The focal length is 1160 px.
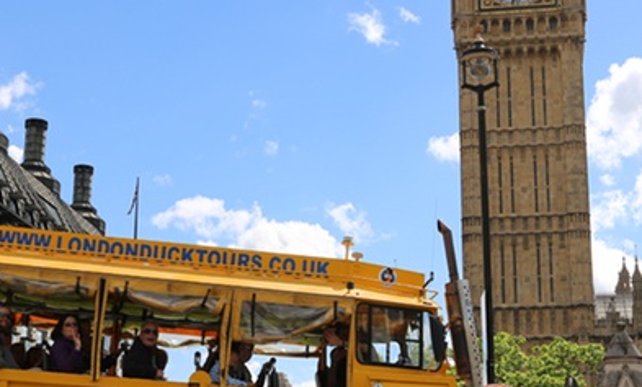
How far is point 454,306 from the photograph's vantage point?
36.2 feet

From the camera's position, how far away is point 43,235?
10787 millimetres

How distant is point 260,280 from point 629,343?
6336 cm

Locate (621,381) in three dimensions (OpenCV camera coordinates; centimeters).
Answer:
(1678, 1050, 6438)

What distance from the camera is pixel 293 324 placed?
10805 millimetres

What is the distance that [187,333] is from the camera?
11.4 meters

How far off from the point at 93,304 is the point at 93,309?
0.15ft

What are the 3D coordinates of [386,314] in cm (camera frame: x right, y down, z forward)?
(61, 113, 1081)

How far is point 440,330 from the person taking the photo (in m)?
10.9

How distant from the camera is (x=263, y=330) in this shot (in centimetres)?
1080

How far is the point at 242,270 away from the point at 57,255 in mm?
1718

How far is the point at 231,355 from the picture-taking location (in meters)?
10.7

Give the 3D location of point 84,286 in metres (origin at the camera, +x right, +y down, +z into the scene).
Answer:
(-2.16, 0.85, 10.54)

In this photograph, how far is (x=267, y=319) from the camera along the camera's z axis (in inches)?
424

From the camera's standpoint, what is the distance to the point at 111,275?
10.6 m
